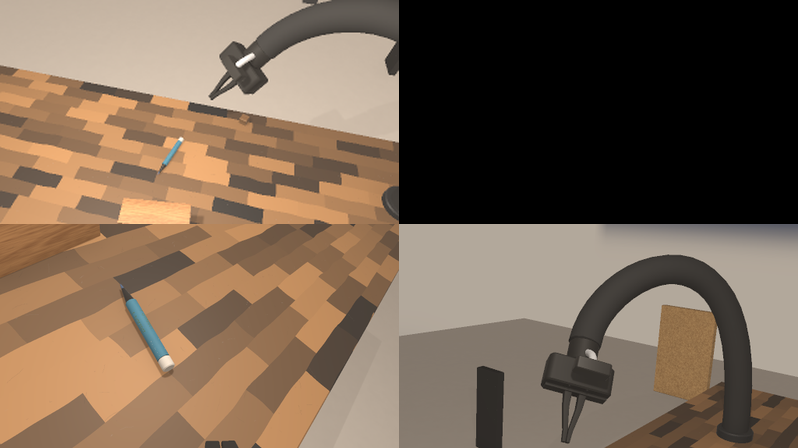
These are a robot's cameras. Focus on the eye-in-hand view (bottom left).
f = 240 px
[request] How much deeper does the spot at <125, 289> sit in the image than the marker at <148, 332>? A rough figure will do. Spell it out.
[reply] five centimetres
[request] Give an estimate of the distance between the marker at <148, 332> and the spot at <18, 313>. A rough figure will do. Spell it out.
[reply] thirteen centimetres
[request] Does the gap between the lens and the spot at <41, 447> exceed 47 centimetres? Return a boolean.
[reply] false
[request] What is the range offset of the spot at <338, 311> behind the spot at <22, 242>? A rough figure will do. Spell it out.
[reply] thirteen centimetres
